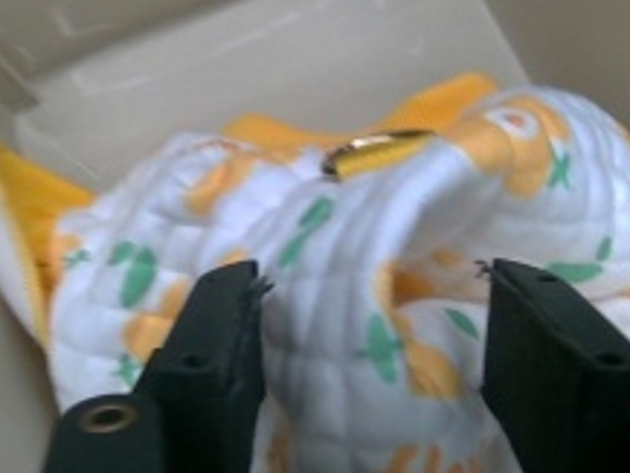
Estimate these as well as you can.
depth to the surface at (422, 425) = 3.2 inches
the surface at (53, 100) z-depth = 8.9 inches
depth at the surface at (198, 13) = 9.1 inches
the surface at (91, 10) vs the surface at (402, 416) depth delta = 5.2 inches
distant one of the surface at (503, 303), the surface at (100, 169) = the surface at (100, 169)
